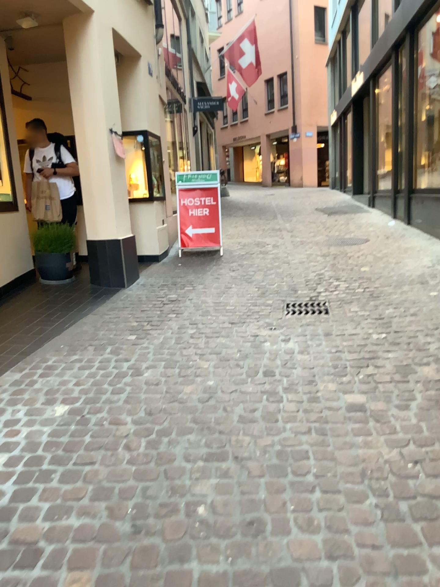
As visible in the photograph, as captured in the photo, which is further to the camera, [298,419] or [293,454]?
[298,419]

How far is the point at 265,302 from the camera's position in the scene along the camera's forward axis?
4.42 m

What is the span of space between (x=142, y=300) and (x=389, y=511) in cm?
328

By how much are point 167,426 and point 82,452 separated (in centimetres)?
42

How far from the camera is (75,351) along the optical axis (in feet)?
11.3

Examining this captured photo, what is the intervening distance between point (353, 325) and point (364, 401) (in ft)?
3.89

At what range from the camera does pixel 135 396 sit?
271cm

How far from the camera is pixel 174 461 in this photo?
2.10m

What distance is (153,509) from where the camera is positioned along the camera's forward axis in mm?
1812

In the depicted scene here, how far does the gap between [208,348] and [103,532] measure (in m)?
1.76

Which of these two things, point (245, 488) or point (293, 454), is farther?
point (293, 454)

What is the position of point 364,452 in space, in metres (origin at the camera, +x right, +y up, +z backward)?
(0.63, -0.72, -2.10)

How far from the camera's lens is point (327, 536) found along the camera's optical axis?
1643mm

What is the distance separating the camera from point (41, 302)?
15.0 ft

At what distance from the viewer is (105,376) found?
299cm

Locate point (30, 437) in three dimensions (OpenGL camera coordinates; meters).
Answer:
(-0.92, -0.73, -2.34)

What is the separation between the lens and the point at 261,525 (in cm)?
171

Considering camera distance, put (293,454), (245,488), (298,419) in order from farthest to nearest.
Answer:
(298,419)
(293,454)
(245,488)

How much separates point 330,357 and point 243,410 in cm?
86

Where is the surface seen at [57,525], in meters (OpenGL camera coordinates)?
(-0.59, -0.86, -1.75)

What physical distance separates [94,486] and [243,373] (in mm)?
1221

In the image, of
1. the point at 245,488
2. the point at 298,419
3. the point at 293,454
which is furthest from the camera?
the point at 298,419
